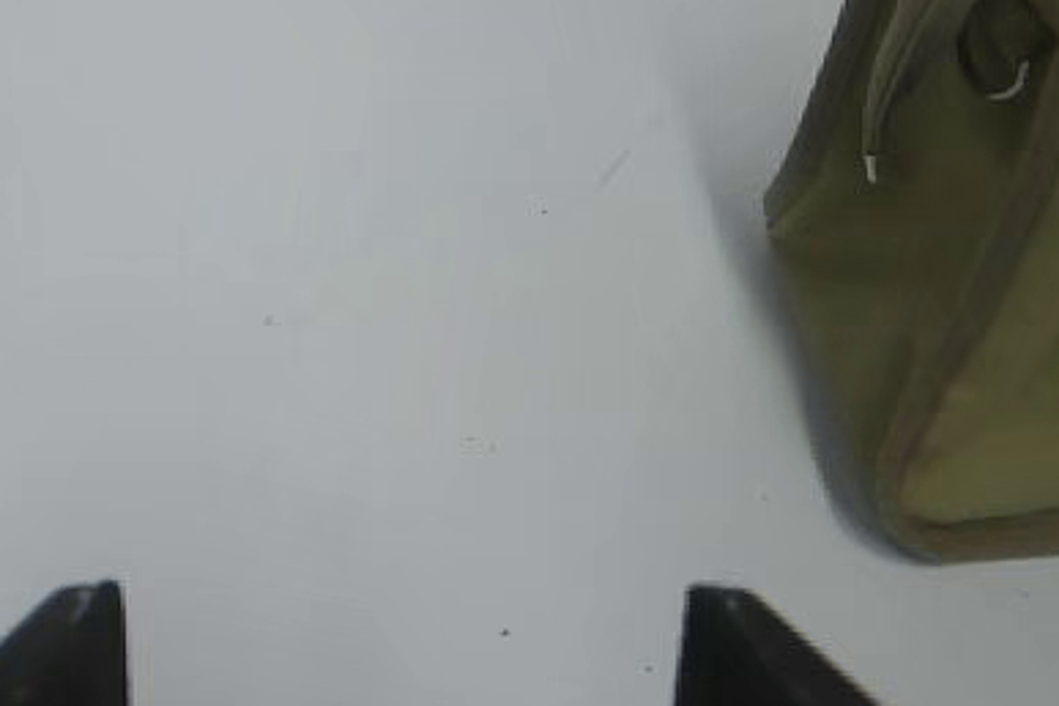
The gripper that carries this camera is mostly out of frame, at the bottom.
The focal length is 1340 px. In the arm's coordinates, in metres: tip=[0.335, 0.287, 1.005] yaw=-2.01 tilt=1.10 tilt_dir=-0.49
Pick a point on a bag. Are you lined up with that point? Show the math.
Bag: at (1030, 181)
Where the gripper would land if lowered straight down: below the picture
Offset right in the picture ≈ 0.173 m
Offset up in the picture ≈ 0.205 m
Picture right, in the arm's axes = (cos(yaw), sin(yaw)) = (cos(-2.01), sin(-2.01)) = (-0.425, -0.905)
Picture up, in the arm's axes = (-sin(yaw), cos(yaw)) = (0.905, -0.425)
Move = offset right * picture right + offset up * picture up = 0.173 * (-0.425, -0.905) + 0.205 * (0.905, -0.425) = (0.112, -0.244) m
Target = tip + move = (0.335, 0.287) + (0.112, -0.244) = (0.447, 0.043) m
Length of the move = sqrt(0.112^2 + (-0.244)^2) = 0.268 m
Lined up (within 0.02 m)? 0.268 >= 0.02, so no
